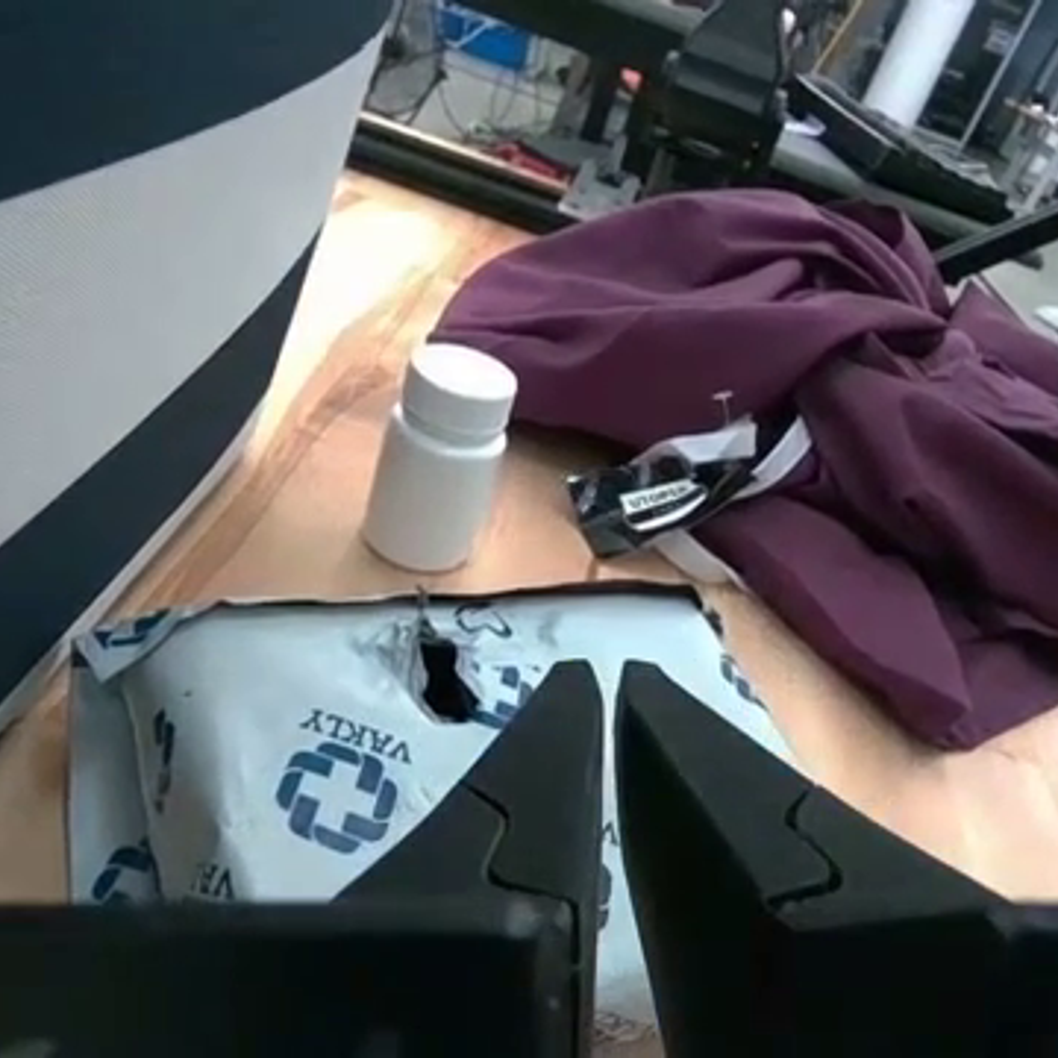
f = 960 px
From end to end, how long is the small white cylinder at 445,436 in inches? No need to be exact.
Around 3 in.

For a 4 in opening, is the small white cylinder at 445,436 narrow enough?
Yes.

